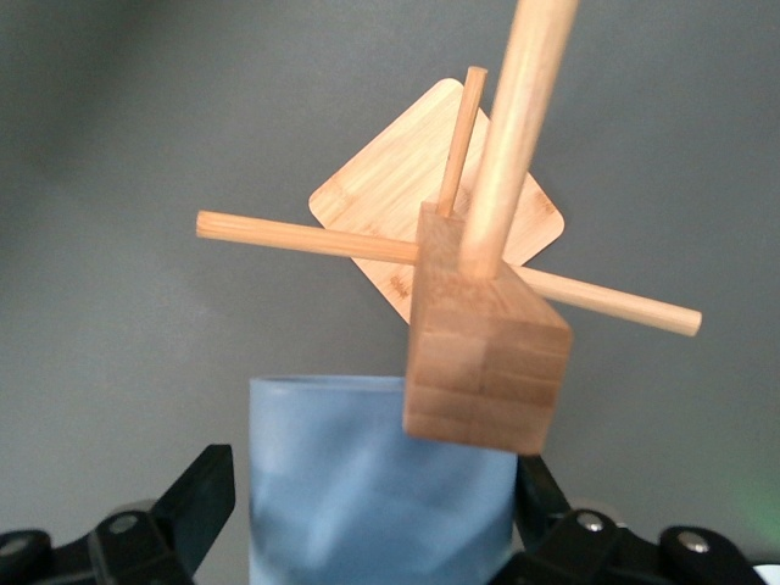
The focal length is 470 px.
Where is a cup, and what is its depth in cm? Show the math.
Position in the image: (354, 500)
Opposite edges: (250, 480), (514, 480)
Apparent size = 514 - 250 = 264 px
Actual size: about 7.1 cm
Depth = focal length * actual size / apparent size = 470 * 7.1 / 264 = 12.6 cm
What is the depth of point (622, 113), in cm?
38.4
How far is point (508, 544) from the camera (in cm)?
13.1
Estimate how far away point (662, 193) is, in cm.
39.7
